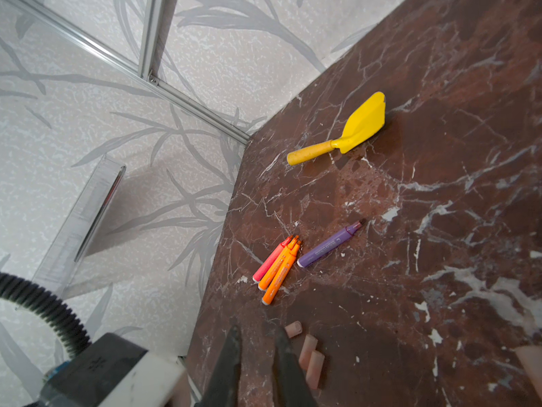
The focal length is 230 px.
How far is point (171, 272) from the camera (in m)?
0.713
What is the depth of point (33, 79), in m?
0.612
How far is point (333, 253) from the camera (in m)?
0.330
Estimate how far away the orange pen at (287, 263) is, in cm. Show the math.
True span ≈ 12.1 cm
Edges: (264, 304), (301, 241)
Apparent span = √((301 − 264)² + (304 − 241)²) = 73 px
Distance from the camera = focal length × true span / apparent span = 230 × 12.1 / 73 = 38.1 cm
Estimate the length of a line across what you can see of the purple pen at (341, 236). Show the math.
True span ≈ 11.8 cm
Edges: (299, 264), (365, 221)
Apparent span = √((365 − 299)² + (264 − 221)²) = 79 px
